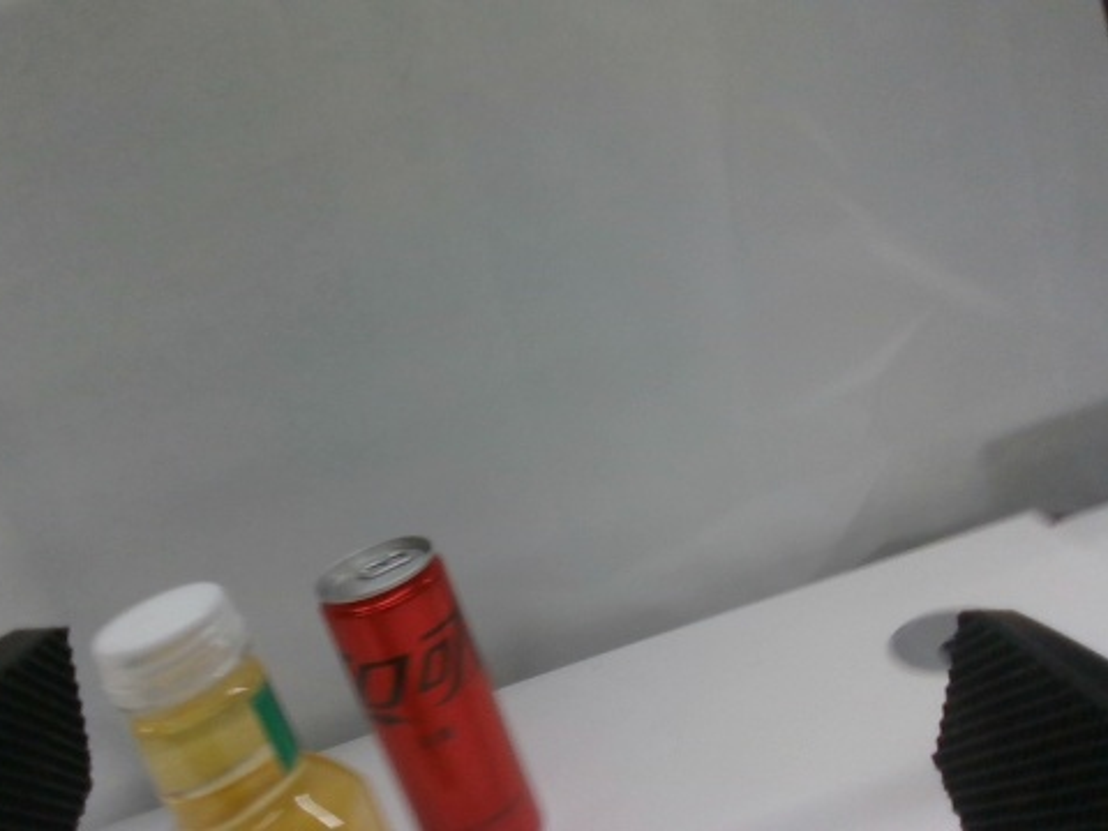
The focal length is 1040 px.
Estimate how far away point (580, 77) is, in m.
0.57
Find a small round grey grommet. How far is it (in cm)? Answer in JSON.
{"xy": [922, 638], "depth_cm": 53.4}
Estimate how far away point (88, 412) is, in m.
0.58
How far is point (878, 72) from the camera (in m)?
0.60
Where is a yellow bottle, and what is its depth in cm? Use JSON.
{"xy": [238, 783], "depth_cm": 29.4}
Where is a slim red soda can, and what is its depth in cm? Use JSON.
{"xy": [393, 612], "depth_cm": 42.5}
